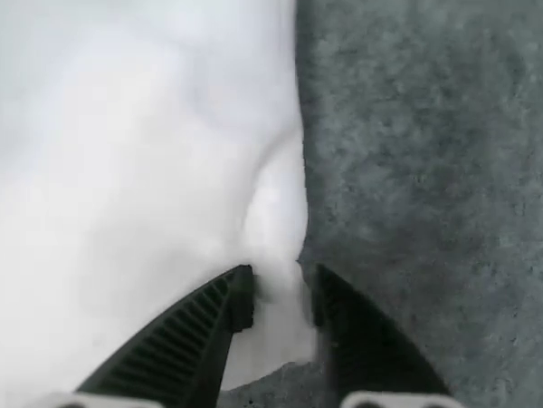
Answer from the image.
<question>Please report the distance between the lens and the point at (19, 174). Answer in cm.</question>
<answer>Maybe 12.8 cm.</answer>
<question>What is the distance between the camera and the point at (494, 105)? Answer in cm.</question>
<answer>The point at (494, 105) sits about 16.3 cm away.</answer>
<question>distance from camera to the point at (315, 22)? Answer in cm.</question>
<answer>13.7 cm.</answer>
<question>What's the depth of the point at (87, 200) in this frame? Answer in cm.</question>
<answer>13.2 cm, roughly.</answer>
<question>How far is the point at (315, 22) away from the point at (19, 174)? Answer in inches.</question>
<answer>That's roughly 4.2 in.</answer>
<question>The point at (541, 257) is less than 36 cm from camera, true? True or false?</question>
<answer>true</answer>
